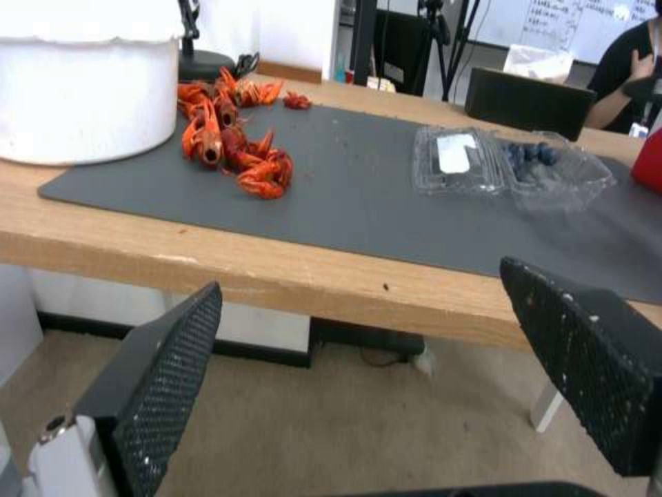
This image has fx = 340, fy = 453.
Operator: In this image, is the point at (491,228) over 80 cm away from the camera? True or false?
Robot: false
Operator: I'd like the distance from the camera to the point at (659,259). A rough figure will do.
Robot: 0.35 m
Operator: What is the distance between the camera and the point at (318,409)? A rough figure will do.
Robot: 1.07 m
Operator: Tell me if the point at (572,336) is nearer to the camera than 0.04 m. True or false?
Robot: false
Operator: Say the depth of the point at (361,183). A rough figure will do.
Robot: 0.38 m
